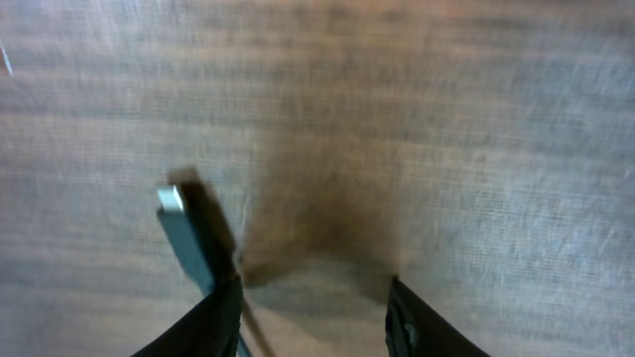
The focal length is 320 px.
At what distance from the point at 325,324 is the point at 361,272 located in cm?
2.6

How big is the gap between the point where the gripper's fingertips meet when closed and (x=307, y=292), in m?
0.003

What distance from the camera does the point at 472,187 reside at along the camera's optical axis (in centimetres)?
7.5

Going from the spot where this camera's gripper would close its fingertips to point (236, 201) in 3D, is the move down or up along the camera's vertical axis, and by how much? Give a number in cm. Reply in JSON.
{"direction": "up", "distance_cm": 2.9}

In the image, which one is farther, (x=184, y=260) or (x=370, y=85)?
(x=184, y=260)

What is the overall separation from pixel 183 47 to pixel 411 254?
0.242ft

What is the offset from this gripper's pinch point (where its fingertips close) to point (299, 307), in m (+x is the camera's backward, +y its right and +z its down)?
(-0.006, -0.005, 0.006)

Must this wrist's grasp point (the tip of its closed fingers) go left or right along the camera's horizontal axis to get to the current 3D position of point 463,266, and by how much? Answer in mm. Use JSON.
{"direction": "right", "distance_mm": 40}

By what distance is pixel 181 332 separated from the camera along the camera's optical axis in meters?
0.062

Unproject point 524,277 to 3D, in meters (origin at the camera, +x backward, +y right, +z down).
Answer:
(-0.086, 0.057, 0.027)

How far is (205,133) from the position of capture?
7.4 centimetres

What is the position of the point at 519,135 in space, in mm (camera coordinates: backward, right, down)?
(-68, 44, -9)

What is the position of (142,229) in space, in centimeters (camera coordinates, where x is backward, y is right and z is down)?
(-9.1, -4.9, 1.5)

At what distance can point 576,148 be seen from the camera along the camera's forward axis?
0.068 m

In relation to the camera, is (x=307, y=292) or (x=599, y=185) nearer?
(x=599, y=185)

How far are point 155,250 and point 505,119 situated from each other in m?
0.097

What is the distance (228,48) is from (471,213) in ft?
0.220

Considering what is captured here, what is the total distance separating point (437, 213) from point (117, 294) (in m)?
0.103

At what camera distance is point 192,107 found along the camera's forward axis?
7.2 cm

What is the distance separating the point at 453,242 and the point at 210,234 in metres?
0.065

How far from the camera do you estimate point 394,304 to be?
3.44 inches

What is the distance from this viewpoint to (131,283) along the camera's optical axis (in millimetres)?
102

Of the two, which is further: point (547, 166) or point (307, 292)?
point (307, 292)

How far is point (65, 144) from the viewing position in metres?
0.079

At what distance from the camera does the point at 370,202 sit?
7.9 centimetres
